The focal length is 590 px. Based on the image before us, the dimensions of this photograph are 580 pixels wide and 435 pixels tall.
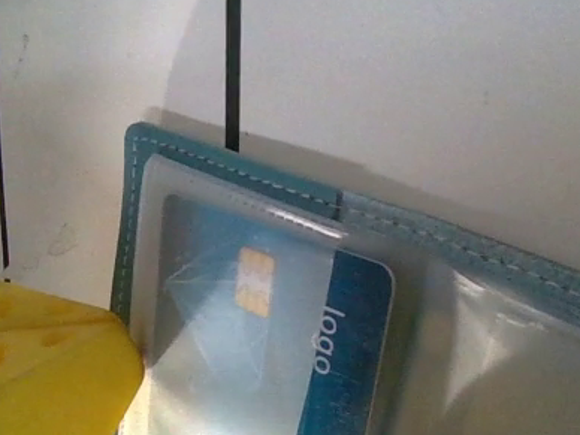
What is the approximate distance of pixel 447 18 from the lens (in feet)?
0.284

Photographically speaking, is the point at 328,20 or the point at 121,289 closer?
the point at 328,20

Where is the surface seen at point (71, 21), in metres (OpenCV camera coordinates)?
(-0.053, -0.047, 0.150)

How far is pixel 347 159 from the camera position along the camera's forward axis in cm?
9.9

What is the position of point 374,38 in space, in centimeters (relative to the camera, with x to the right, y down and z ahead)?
(1.3, -2.8, 9.5)

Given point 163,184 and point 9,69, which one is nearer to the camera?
point 163,184

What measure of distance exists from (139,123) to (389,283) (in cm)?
7.4

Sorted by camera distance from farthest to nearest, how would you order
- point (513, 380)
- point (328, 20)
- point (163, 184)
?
point (163, 184) > point (328, 20) > point (513, 380)

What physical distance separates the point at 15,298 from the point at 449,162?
9.8 cm

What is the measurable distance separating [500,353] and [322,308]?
2.9 centimetres

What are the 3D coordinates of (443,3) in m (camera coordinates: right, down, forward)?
(0.022, -0.031, 0.087)

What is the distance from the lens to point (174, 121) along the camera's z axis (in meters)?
0.127

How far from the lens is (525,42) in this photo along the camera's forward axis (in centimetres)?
7.9

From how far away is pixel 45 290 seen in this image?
0.560 ft

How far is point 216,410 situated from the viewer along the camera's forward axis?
0.379 ft

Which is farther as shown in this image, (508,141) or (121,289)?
(121,289)

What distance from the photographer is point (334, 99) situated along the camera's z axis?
0.100m

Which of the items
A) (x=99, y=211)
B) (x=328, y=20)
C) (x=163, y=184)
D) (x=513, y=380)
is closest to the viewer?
(x=513, y=380)

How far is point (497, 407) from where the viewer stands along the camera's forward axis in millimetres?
81

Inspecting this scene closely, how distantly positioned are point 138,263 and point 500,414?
3.18 inches

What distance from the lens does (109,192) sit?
0.477 feet

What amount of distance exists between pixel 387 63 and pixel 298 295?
0.040 m
